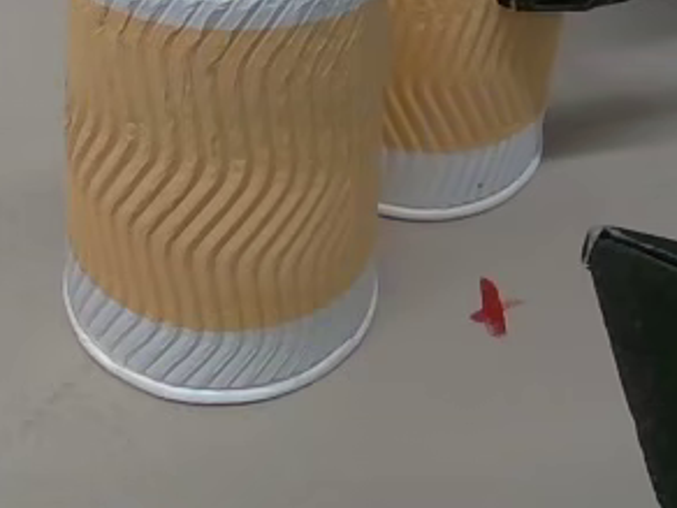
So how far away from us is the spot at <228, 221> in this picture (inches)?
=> Around 6.7 in
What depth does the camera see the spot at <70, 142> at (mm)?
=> Around 171 mm
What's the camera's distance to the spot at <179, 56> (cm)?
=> Around 14.7 cm
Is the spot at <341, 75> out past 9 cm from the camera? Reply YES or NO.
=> YES
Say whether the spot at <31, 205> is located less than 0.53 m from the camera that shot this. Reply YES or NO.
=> YES
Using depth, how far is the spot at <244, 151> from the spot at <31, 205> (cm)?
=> Around 9.2 cm
